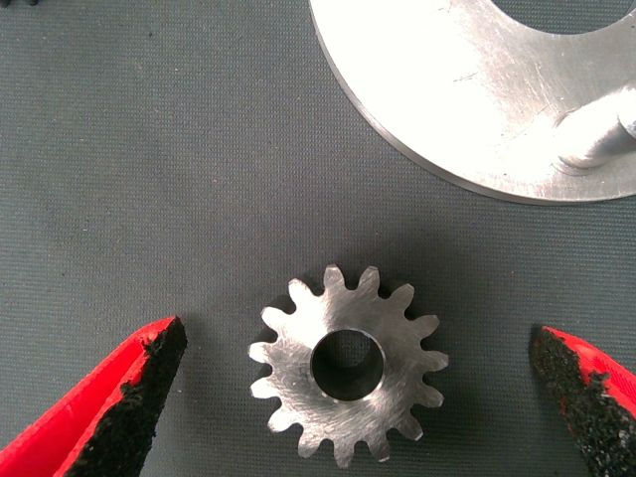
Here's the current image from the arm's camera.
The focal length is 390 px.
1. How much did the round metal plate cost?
I can't tell from the photo
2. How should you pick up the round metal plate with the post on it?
Grip it by the upright post
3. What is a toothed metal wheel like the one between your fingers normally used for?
Transmitting rotation in a machine
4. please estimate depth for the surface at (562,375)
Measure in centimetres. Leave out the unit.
8.4
